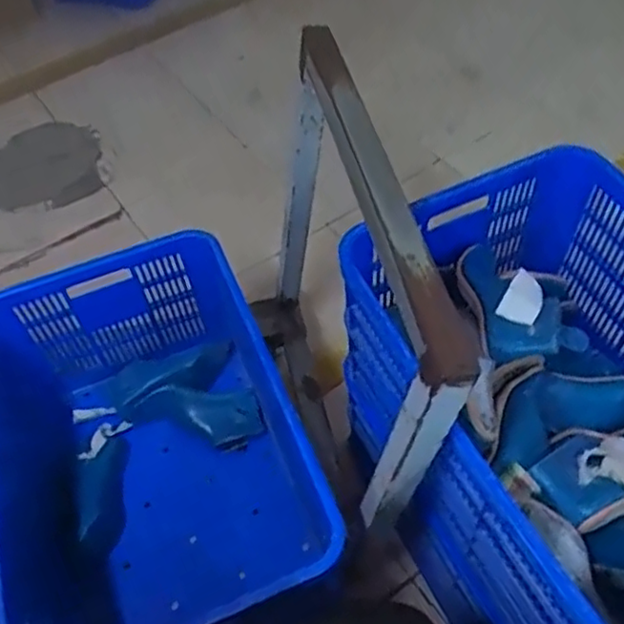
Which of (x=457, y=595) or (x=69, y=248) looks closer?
(x=457, y=595)

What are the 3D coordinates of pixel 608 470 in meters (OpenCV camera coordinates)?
(0.359, 0.192, 0.789)

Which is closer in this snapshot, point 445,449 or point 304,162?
point 445,449

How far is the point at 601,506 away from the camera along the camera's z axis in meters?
0.777

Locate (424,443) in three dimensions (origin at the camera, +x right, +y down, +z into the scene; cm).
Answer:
(11.8, 13.8, 68.5)

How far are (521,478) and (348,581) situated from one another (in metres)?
0.309

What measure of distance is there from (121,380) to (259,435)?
1.005 feet

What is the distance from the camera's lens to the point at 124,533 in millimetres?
1121

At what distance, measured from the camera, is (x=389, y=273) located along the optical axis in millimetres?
682

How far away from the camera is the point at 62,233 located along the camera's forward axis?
1.902 m

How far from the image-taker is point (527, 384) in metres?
0.925

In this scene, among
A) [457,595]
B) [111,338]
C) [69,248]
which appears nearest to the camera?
[457,595]

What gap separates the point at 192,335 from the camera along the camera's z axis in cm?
135.5

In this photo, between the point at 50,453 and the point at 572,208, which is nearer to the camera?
the point at 572,208

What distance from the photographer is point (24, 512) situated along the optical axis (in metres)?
1.065

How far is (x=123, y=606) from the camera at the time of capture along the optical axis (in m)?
1.045

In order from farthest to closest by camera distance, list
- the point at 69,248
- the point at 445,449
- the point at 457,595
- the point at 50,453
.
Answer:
the point at 69,248
the point at 50,453
the point at 457,595
the point at 445,449

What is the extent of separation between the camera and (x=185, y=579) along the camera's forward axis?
3.561ft

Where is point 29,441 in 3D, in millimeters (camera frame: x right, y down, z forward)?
(-489, 224, 1128)

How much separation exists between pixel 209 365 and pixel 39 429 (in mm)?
325

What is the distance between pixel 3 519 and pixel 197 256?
53.8 cm

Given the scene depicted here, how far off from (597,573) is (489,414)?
0.249 m

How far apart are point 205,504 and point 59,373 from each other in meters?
0.401
